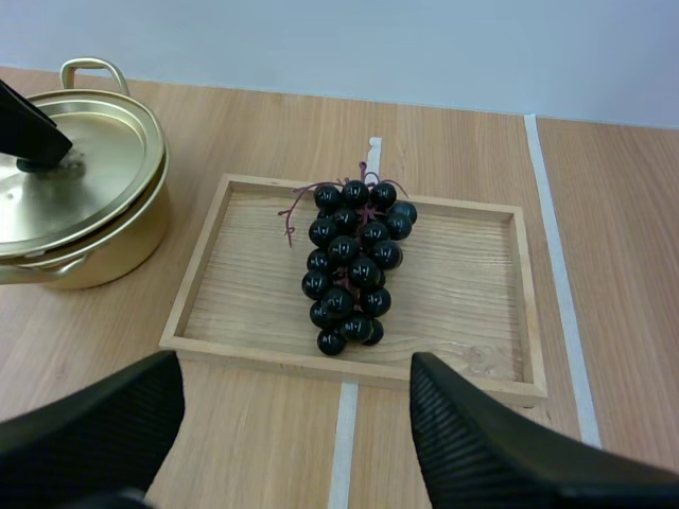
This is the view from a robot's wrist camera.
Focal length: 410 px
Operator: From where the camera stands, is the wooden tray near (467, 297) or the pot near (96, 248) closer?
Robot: The pot.
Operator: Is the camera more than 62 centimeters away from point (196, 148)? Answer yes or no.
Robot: No.
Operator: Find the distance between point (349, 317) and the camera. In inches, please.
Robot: 10.4 inches.
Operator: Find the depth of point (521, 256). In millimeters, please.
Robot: 319 millimeters.
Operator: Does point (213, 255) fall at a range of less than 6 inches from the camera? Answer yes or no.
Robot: No.
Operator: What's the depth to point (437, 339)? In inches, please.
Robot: 11.7 inches.
